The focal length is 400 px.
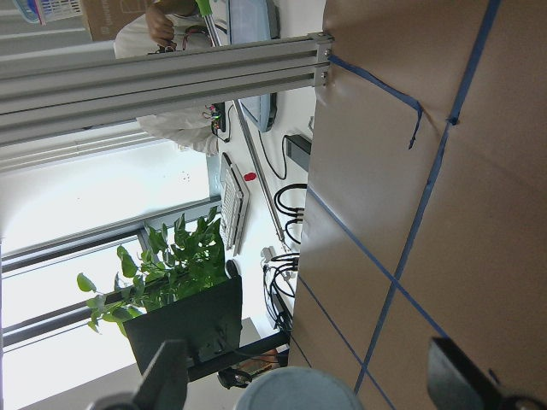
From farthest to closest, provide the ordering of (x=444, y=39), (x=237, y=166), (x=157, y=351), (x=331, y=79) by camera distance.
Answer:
(x=237, y=166) → (x=157, y=351) → (x=331, y=79) → (x=444, y=39)

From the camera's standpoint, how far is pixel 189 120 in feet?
5.349

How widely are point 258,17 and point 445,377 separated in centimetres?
79.4

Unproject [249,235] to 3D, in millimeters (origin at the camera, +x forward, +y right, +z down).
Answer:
(1371, -90, 105)

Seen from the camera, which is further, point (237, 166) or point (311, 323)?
point (237, 166)

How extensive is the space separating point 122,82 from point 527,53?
15.25 inches

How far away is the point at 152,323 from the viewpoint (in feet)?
3.287

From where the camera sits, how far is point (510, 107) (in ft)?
1.117

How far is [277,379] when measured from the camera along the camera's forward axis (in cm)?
18.1

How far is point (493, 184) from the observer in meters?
0.377

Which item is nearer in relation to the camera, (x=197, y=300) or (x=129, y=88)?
(x=129, y=88)

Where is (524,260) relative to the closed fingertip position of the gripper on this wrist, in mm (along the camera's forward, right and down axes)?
(210, 221, -5)

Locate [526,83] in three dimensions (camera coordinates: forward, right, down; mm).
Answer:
(323, 205, -100)

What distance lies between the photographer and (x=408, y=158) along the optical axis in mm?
467

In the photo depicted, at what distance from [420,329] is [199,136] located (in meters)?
1.366

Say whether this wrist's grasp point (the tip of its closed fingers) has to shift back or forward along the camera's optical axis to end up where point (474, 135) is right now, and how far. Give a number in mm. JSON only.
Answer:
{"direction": "forward", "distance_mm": 220}

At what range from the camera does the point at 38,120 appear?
41.5 centimetres

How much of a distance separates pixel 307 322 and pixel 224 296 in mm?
284

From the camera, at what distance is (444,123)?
40.8 centimetres

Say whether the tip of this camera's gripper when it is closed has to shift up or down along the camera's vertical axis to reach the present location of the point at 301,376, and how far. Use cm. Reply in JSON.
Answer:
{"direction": "down", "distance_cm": 2.1}

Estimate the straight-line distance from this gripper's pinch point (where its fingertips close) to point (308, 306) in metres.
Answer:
0.723

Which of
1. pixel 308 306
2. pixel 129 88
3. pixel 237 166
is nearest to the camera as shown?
pixel 129 88

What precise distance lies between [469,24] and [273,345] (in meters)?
1.059

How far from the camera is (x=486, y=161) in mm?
377

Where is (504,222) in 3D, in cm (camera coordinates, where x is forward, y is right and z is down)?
(37.8, 21.8, 1.7)

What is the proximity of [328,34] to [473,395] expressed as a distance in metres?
0.501

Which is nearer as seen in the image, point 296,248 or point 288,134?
point 288,134
